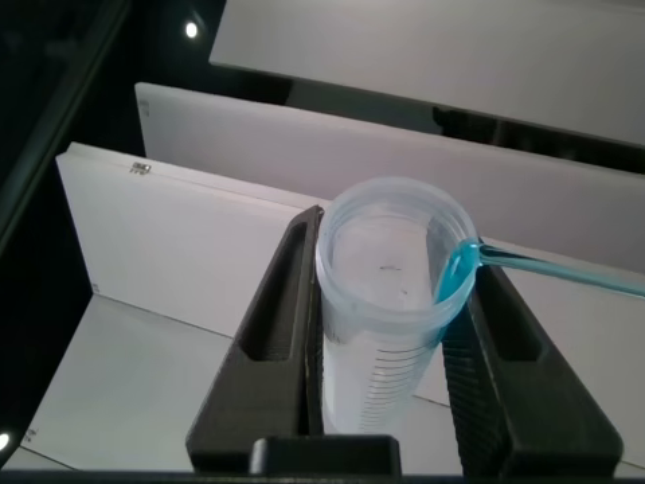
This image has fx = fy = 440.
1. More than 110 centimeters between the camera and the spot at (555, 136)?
yes
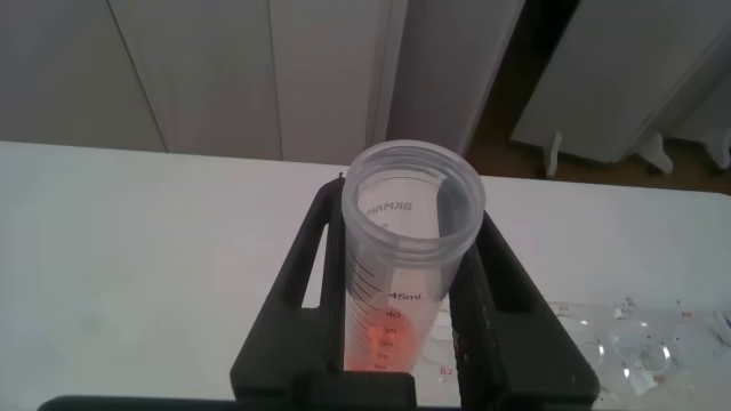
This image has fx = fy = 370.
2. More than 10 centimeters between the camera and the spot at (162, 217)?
yes
